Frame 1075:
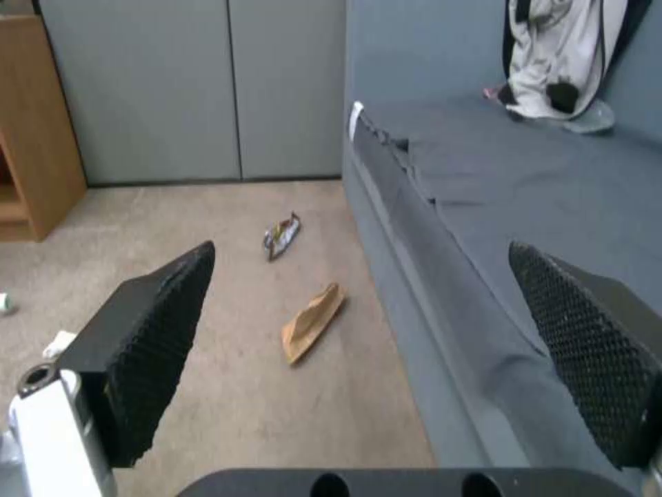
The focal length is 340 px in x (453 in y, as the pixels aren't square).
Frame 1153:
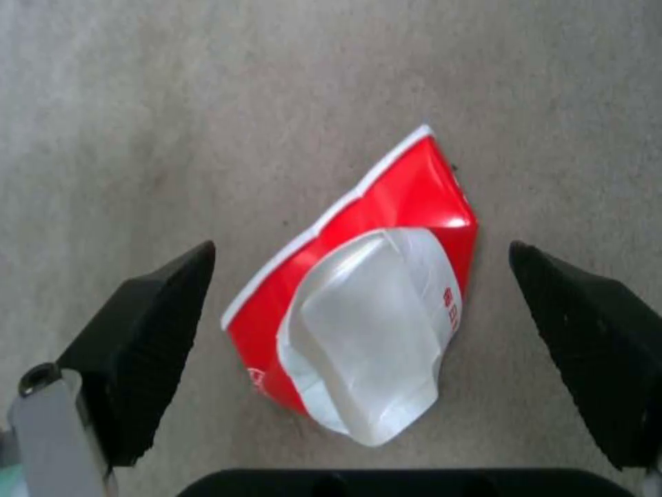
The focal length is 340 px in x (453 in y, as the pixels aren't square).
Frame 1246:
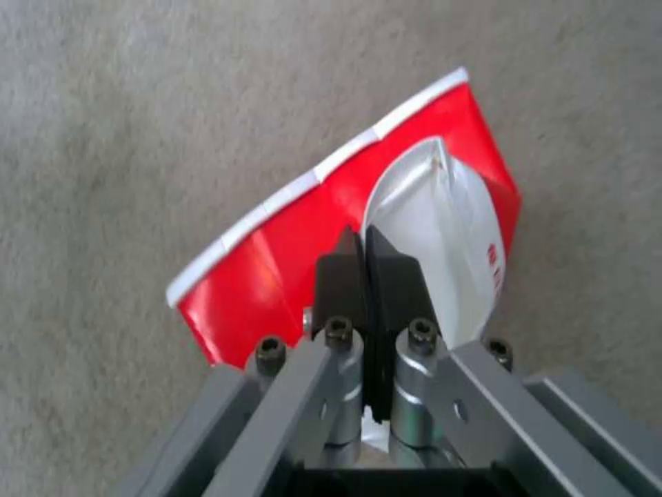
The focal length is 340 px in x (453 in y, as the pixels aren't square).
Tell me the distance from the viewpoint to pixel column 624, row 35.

~166 millimetres

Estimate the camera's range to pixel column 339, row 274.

~117 millimetres

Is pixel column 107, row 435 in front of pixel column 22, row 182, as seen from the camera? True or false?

True

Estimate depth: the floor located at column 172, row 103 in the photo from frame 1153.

~273 millimetres

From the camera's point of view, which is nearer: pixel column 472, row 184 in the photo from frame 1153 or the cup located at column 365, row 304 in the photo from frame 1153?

The cup located at column 365, row 304 in the photo from frame 1153

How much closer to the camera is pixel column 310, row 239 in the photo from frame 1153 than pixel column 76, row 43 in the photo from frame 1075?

854 millimetres

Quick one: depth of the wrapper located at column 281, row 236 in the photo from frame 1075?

~1035 millimetres

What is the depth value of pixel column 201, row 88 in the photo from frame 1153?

~266 millimetres

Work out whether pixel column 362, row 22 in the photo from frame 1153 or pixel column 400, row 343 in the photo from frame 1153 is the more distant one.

Pixel column 362, row 22 in the photo from frame 1153

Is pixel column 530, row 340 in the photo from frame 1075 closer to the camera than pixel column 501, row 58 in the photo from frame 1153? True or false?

False

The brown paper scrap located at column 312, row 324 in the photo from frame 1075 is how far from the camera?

~748 millimetres

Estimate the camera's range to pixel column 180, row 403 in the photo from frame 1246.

~190 millimetres

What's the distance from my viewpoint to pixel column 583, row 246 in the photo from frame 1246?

~160 millimetres

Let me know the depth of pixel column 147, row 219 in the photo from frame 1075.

~1119 millimetres

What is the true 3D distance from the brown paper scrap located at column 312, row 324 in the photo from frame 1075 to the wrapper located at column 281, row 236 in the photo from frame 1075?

~344 millimetres

